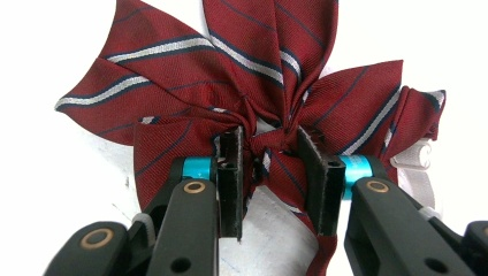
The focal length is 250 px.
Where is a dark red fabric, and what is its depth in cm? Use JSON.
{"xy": [175, 85], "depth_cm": 9.6}
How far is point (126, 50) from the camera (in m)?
0.103
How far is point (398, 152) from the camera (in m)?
0.092
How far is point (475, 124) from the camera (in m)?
0.116
